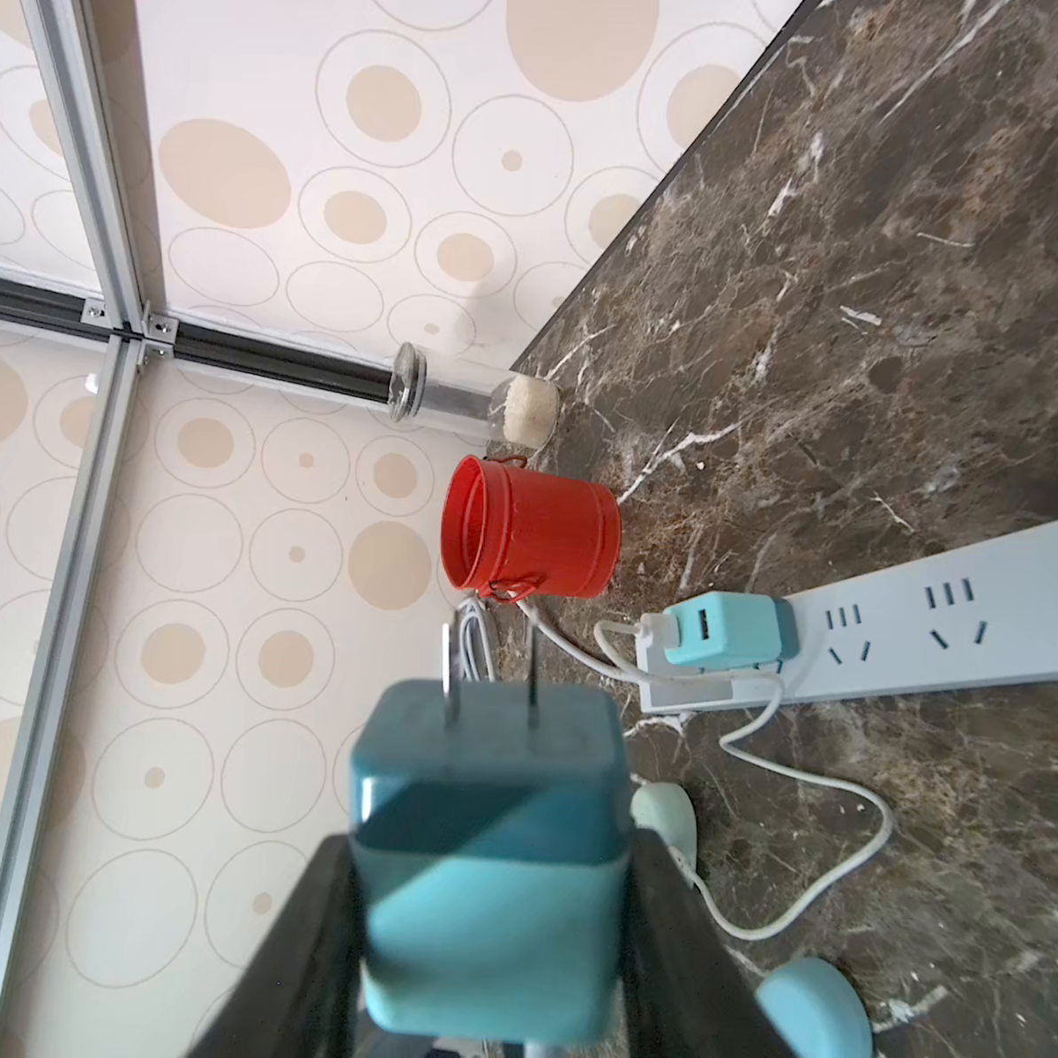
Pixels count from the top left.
Question: I need the length of the small teal adapter at (x=733, y=626).
Answer: approximately 0.053 metres

Question: Any idea how wide the small teal adapter at (x=733, y=626) is?
Answer: approximately 0.032 metres

Question: The larger teal adapter at (x=487, y=784) is how far from the camera?
Answer: approximately 0.082 metres

